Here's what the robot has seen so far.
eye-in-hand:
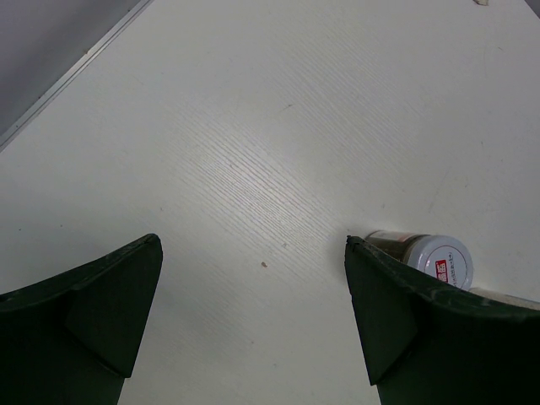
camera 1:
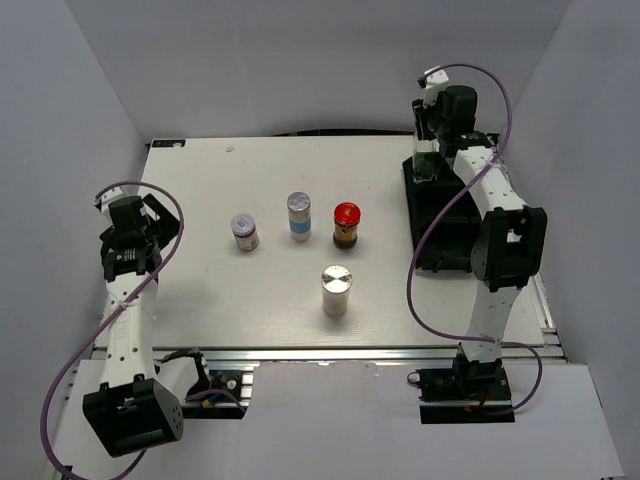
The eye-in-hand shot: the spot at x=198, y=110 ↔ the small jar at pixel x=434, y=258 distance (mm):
257
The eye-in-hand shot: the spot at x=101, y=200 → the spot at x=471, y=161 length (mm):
426
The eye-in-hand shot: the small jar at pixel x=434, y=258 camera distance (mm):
280
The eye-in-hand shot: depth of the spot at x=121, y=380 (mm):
111
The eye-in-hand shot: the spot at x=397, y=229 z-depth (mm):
381
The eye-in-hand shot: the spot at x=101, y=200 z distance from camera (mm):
304
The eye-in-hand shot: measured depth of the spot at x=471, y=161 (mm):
410
